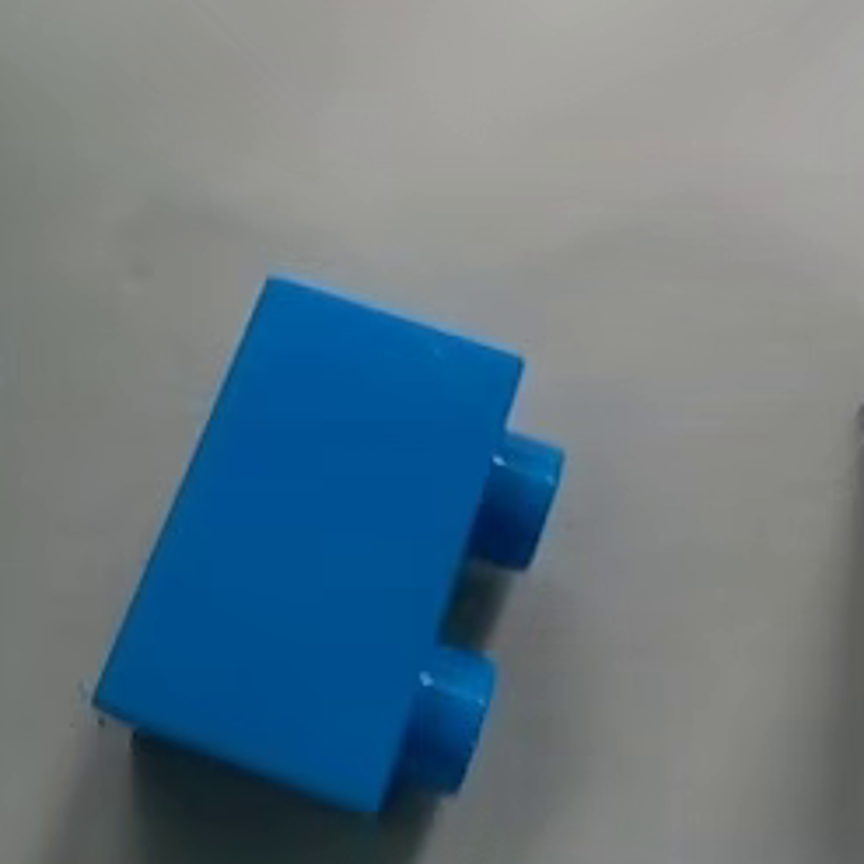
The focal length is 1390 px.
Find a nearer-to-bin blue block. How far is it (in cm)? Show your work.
Pixel: (306, 550)
Endpoints: (263, 777), (432, 325)
Size in the image = sqrt((432 - 263)^2 + (777 - 325)^2) = 483 px
Actual size ≈ 3.1 cm
Depth = focal length * actual size / size in the image = 1390 * 3.1 / 483 = 8.9 cm
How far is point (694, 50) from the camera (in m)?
0.115
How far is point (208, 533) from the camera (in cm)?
8.7
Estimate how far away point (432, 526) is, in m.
0.088
